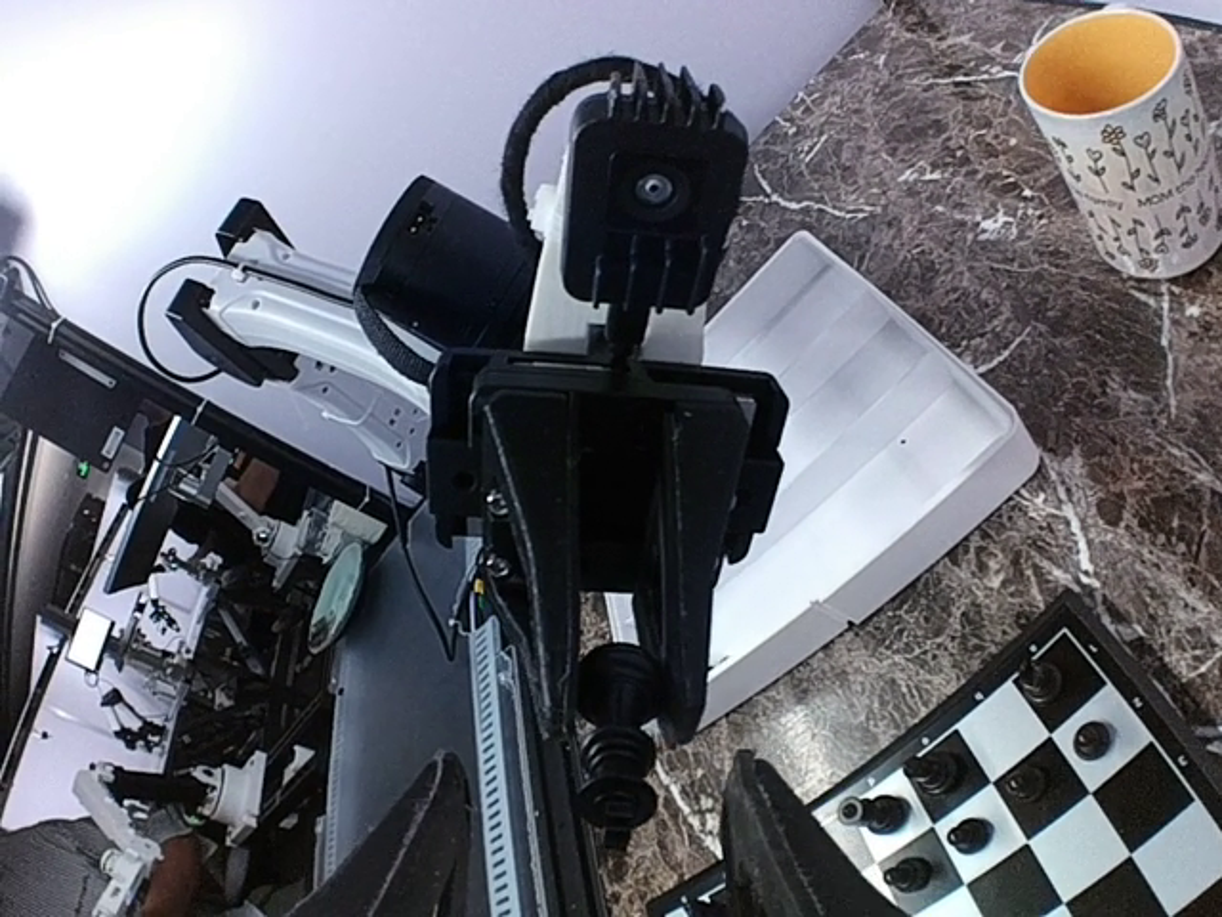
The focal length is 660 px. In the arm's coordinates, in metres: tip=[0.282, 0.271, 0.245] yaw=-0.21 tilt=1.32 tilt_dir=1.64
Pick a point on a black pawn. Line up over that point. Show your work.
Black pawn: at (1093, 740)
Spot straight below the gripper: (613, 796)
Error right in the image ≈ 0.052 m
Error up in the image ≈ 0.022 m
Image right, in the arm's axes = (cos(yaw), sin(yaw)) = (cos(-0.21), sin(-0.21)) = (0.978, -0.208)
Image up, in the arm's axes = (-sin(yaw), cos(yaw)) = (0.208, 0.978)
Move = error right × image right + error up × image up = 0.052 × (0.978, -0.208) + 0.022 × (0.208, 0.978) = (0.055, 0.011) m
New position = tip + move = (0.282, 0.271) + (0.055, 0.011) = (0.337, 0.282) m
Distance to move = √(0.055² + 0.011²) = 0.056 m
Lined up before moving (within 0.02 m)? 0.056 ≥ 0.02, so no
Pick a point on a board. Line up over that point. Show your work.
Board: at (1110, 831)
Spot straight below the gripper: (613, 796)
Error right in the image ≈ 0.049 m
Error up in the image ≈ -0.014 m
Image right, in the arm's axes = (cos(yaw), sin(yaw)) = (cos(-0.21), sin(-0.21)) = (0.978, -0.208)
Image up, in the arm's axes = (-sin(yaw), cos(yaw)) = (0.208, 0.978)
Move = error right × image right + error up × image up = 0.049 × (0.978, -0.208) + (-0.014) × (0.208, 0.978) = (0.045, -0.024) m
New position = tip + move = (0.282, 0.271) + (0.045, -0.024) = (0.327, 0.247) m
Distance to move = √(0.045² + (-0.024)²) = 0.051 m
Lined up before moving (within 0.02 m)? 0.051 ≥ 0.02, so no
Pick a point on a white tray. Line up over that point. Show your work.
White tray: at (902, 449)
Spot straight below the gripper: (613, 796)
Error right in the image ≈ 0.013 m
Error up in the image ≈ 0.219 m
Image right, in the arm's axes = (cos(yaw), sin(yaw)) = (cos(-0.21), sin(-0.21)) = (0.978, -0.208)
Image up, in the arm's axes = (-sin(yaw), cos(yaw)) = (0.208, 0.978)
Move = error right × image right + error up × image up = 0.013 × (0.978, -0.208) + 0.219 × (0.208, 0.978) = (0.058, 0.211) m
New position = tip + move = (0.282, 0.271) + (0.058, 0.211) = (0.340, 0.482) m
Distance to move = √(0.058² + 0.211²) = 0.219 m
Lined up before moving (within 0.02 m)? 0.219 ≥ 0.02, so no
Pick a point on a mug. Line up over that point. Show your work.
Mug: at (1104, 81)
Spot straight below the gripper: (613, 796)
Error right in the image ≈ 0.235 m
Error up in the image ≈ 0.275 m
Image right, in the arm's axes = (cos(yaw), sin(yaw)) = (cos(-0.21), sin(-0.21)) = (0.978, -0.208)
Image up, in the arm's axes = (-sin(yaw), cos(yaw)) = (0.208, 0.978)
Move = error right × image right + error up × image up = 0.235 × (0.978, -0.208) + 0.275 × (0.208, 0.978) = (0.287, 0.220) m
New position = tip + move = (0.282, 0.271) + (0.287, 0.220) = (0.569, 0.491) m
Distance to move = √(0.287² + 0.220²) = 0.362 m
Lined up before moving (within 0.02 m)? 0.362 ≥ 0.02, so no
